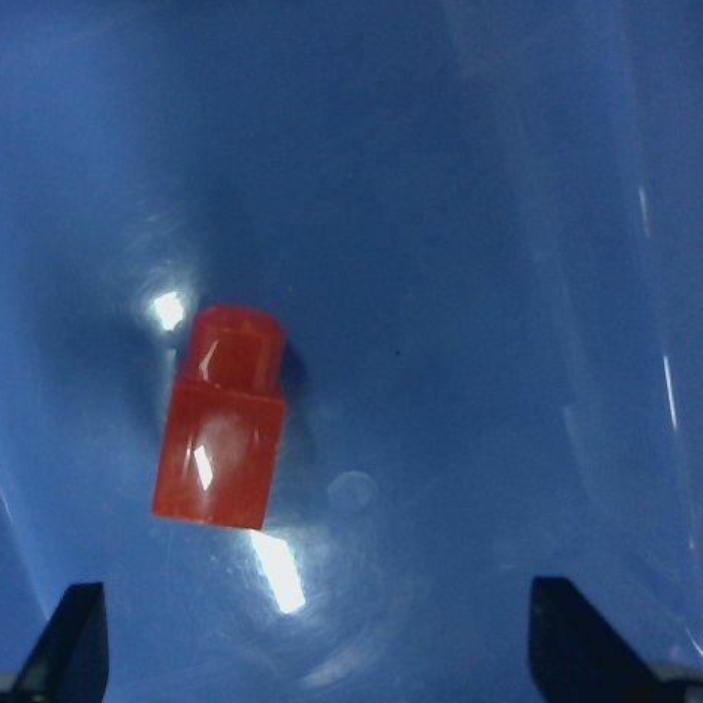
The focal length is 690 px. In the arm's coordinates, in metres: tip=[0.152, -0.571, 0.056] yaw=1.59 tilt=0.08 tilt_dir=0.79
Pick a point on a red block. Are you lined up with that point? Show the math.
Red block: pixel (228, 404)
Spot straight below the gripper: (288, 491)
Offset right in the picture ≈ -0.018 m
Offset up in the picture ≈ 0.037 m
Picture right, in the arm's axes = (cos(yaw), sin(yaw)) = (cos(1.59), sin(1.59)) = (-0.019, 1.000)
Picture up, in the arm's axes = (-sin(yaw), cos(yaw)) = (-1.000, -0.019)
Move = offset right × picture right + offset up × picture up = -0.018 × (-0.019, 1.000) + 0.037 × (-1.000, -0.019) = (-0.037, -0.019) m
Goal = tip + move = (0.152, -0.571) + (-0.037, -0.019) = (0.115, -0.590) m
Length of the move = √((-0.037)² + (-0.019)²) = 0.042 m
Lined up (within 0.02 m)? 0.042 ≥ 0.02, so no
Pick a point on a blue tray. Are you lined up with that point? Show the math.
Blue tray: pixel (467, 186)
Spot straight below the gripper: (288, 491)
Offset right in the picture ≈ 0.055 m
Offset up in the picture ≈ 0.095 m
Picture right, in the arm's axes = (cos(yaw), sin(yaw)) = (cos(1.59), sin(1.59)) = (-0.019, 1.000)
Picture up, in the arm's axes = (-sin(yaw), cos(yaw)) = (-1.000, -0.019)
Move = offset right × picture right + offset up × picture up = 0.055 × (-0.019, 1.000) + 0.095 × (-1.000, -0.019) = (-0.096, 0.053) m
Goal = tip + move = (0.152, -0.571) + (-0.096, 0.053) = (0.056, -0.518) m
Length of the move = √((-0.096)² + 0.053²) = 0.110 m
Lined up (within 0.02 m)? 0.110 ≥ 0.02, so no
